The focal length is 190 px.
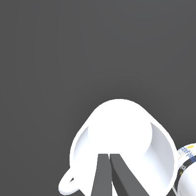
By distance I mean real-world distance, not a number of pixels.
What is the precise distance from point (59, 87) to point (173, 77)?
0.465 feet

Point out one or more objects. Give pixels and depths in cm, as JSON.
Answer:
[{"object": "mug", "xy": [126, 141], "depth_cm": 24.0}]

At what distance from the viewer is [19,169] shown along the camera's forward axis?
0.857ft

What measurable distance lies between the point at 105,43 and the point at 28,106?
5.17 inches

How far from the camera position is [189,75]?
23.0 centimetres

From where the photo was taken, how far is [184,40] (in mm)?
227

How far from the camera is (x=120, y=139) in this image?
240mm

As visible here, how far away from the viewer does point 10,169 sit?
0.263 metres

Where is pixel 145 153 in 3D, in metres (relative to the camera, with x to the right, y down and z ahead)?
(0.059, 0.069, 0.235)

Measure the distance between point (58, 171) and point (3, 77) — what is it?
0.151 metres

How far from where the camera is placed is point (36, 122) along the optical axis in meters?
0.253

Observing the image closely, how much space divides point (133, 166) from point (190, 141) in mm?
78

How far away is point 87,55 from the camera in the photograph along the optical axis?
238 millimetres

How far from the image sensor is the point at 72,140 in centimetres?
25.0

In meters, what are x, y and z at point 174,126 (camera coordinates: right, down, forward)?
(0.094, 0.035, 0.237)
